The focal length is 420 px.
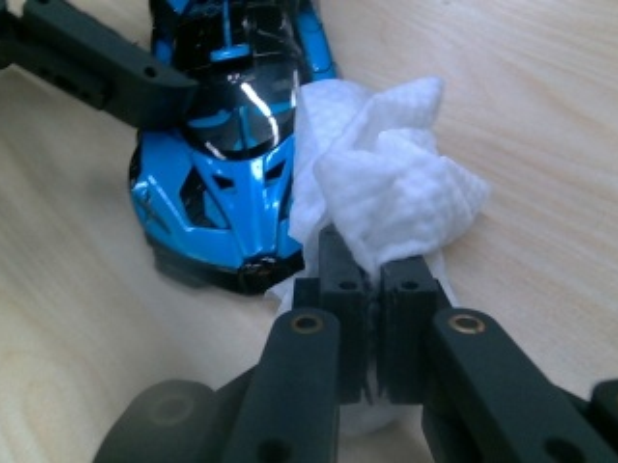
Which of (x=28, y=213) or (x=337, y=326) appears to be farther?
(x=28, y=213)

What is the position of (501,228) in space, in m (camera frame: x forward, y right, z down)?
(0.119, 0.056, -0.001)

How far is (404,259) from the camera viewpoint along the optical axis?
0.082m

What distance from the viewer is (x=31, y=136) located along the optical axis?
171 millimetres

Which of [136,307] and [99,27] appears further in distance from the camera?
[136,307]

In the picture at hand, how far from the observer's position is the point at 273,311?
115 millimetres

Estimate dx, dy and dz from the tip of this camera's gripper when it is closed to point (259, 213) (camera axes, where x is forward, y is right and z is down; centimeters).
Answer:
(-1.2, -2.4, -1.1)

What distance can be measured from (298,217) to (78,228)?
0.286 ft

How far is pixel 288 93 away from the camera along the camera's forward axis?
122 mm

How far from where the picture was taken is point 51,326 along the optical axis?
0.407 ft

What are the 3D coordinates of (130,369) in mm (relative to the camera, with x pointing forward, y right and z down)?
(114, -48, 37)

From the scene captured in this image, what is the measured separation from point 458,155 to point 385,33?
0.071 m

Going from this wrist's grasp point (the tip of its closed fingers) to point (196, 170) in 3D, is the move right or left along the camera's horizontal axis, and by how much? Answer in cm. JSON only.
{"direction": "left", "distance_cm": 4.4}

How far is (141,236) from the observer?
0.137 m

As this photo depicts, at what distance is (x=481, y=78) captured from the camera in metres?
0.152

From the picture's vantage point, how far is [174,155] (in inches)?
4.67

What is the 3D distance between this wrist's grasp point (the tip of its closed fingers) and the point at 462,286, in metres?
0.030

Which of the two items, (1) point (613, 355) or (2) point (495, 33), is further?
(2) point (495, 33)

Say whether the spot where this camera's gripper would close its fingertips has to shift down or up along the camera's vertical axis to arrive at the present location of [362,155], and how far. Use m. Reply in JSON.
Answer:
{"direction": "up", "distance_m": 0.021}

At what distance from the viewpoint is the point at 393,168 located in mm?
82

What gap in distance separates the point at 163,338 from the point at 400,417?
2.66 inches

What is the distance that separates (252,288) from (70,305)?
0.058 m

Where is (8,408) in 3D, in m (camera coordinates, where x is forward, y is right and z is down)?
(0.113, -0.079, 0.047)

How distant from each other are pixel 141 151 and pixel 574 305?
12.3cm

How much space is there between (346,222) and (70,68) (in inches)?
2.92

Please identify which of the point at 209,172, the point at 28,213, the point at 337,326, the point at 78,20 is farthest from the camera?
the point at 28,213

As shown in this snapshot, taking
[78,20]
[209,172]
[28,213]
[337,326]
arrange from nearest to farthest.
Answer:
[337,326]
[78,20]
[209,172]
[28,213]
